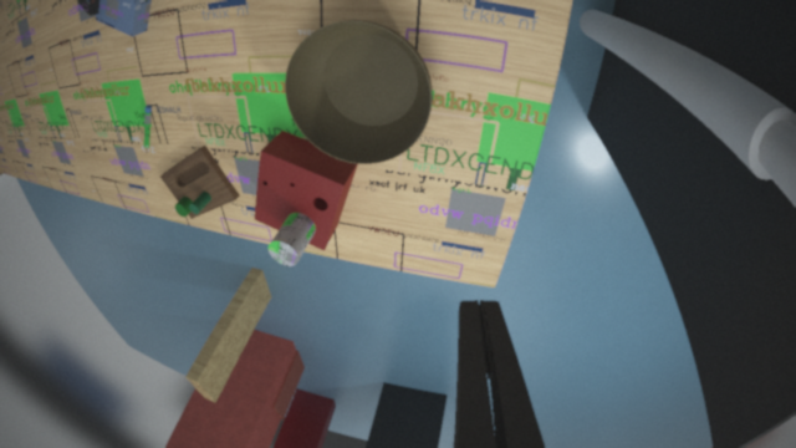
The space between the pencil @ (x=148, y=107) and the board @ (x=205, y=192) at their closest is 4.3 centimeters.
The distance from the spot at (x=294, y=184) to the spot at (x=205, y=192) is 18.5 centimeters.
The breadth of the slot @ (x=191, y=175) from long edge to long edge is 1.9 centimeters.
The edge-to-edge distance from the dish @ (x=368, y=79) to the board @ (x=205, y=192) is 18.6 centimeters.
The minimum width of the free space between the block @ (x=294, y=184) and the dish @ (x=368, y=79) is 2.7 centimeters.
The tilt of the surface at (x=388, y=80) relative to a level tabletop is 0°.
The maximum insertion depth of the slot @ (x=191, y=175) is 1.0 centimeters.
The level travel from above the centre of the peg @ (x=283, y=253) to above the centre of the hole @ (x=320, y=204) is 4.5 centimeters.
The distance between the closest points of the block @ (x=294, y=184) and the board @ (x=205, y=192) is 5.6 centimeters.
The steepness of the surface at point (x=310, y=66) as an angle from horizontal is 61°.
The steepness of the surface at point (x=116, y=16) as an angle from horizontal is 0°.
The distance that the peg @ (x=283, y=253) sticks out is 4.9 centimeters.
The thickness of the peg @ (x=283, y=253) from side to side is 3.6 centimeters.
